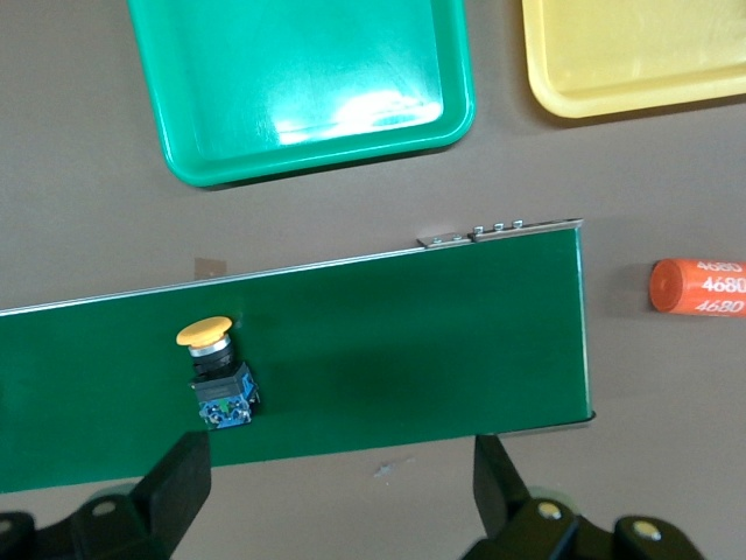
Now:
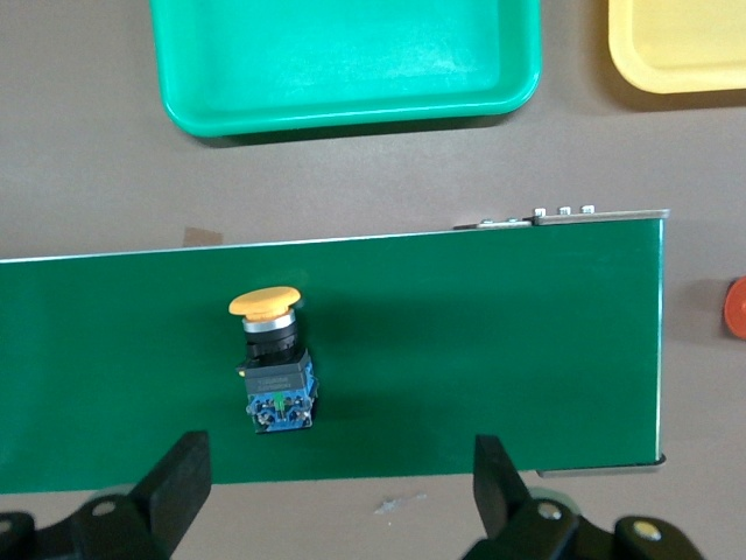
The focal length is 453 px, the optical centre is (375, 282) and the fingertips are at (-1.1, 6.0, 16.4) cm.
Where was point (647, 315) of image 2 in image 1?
[570, 307]
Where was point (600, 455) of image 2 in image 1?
[539, 418]
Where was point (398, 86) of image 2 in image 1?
[358, 127]
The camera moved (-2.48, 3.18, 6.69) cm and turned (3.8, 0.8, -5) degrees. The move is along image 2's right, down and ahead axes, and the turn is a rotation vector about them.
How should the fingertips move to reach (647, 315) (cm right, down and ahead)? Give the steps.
Match in image 1: (570, 307)
Lens distortion: small
Corrected for the turn = (570, 307) rotated by (-3.8, -0.8, 5) degrees = (560, 354)
Shift in x = 560 - 647 = -87 px
Pixels from centre = 560 - 375 = 185 px
Depth = (focal length × move right - pixels from centre × move ahead) / shift = (453 × (-2.48) - 185 × 6.69) / (-87) = (-1123.44 - 1237.65) / (-87) = -2361.09 / (-87) = 27.1 cm
Right of the camera = (x - centre x) × depth / focal length = (647 - 375) × 27.1 / 453 = 16.3 cm
Down from the camera = (y - centre y) × depth / focal length = (315 - 282) × 27.1 / 453 = 2.0 cm
From the fingertips = (right, down, depth) - fingertips = (16.3, 2.0, 27.1) - (-1.1, 6.0, 16.4) = (17.4, -4.0, 10.7) cm
Is that point where the fingertips would close? no
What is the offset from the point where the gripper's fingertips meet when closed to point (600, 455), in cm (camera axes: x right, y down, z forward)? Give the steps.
Match in image 1: (539, 418)
Lens distortion: small
Corrected for the turn = (539, 418) rotated by (-3.8, -0.8, 5) degrees = (522, 465)
Shift in x = 522 - 600 = -78 px
Pixels from centre = 522 - 375 = 147 px
Depth = (focal length × move right - pixels from centre × move ahead) / shift = (453 × (-2.48) - 147 × 6.69) / (-78) = (-1123.44 - 983.43) / (-78) = -2106.87 / (-78) = 27.0 cm
Right of the camera ≈ 13.6 cm
Down from the camera ≈ 10.4 cm
From the fingertips = (right, down, depth) - fingertips = (13.6, 10.4, 27.0) - (-1.1, 6.0, 16.4) = (14.7, 4.4, 10.6) cm
Is that point where the fingertips would close? no
